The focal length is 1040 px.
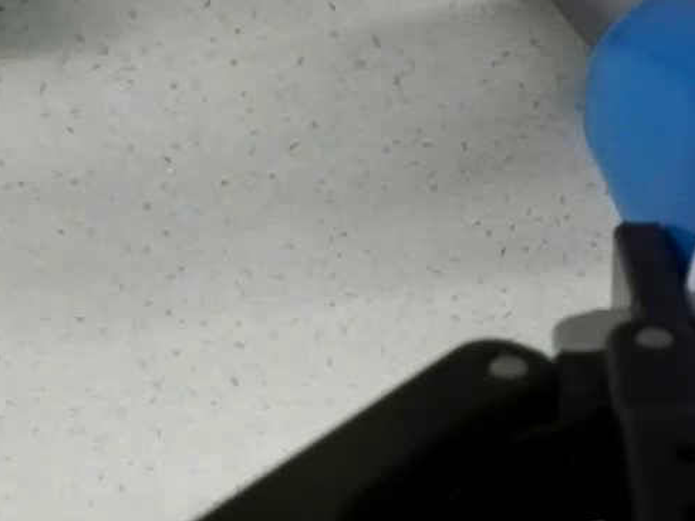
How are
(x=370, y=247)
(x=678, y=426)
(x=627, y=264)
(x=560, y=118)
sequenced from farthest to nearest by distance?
(x=370, y=247), (x=560, y=118), (x=627, y=264), (x=678, y=426)

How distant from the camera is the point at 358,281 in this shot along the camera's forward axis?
0.383 meters

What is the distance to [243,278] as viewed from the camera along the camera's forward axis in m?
0.389

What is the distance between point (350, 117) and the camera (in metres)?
0.341

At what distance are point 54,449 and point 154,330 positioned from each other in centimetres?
8.4

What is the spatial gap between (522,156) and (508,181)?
0.035 ft

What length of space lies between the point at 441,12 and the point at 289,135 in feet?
0.225

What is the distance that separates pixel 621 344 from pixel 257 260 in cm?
26.9

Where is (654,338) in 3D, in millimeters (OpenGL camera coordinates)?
(37, -9, -122)

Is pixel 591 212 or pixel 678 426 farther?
pixel 591 212

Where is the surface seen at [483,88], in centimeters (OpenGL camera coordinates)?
(4.4, 5.5, -32.8)

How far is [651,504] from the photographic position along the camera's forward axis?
0.088 meters

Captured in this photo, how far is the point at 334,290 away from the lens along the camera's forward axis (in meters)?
0.387

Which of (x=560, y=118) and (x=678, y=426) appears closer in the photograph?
(x=678, y=426)

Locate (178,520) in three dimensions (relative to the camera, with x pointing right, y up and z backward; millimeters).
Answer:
(-72, -112, -476)

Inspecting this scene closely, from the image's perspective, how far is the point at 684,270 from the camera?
0.474 ft

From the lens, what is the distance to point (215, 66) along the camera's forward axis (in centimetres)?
33.6

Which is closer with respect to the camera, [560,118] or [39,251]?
[560,118]

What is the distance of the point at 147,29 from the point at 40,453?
0.209m

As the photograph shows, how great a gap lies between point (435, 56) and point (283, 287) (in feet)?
0.365

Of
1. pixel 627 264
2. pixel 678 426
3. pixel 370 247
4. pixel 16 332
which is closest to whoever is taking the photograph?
pixel 678 426

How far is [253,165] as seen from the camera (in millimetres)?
358

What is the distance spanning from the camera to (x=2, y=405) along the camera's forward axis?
1.457 ft
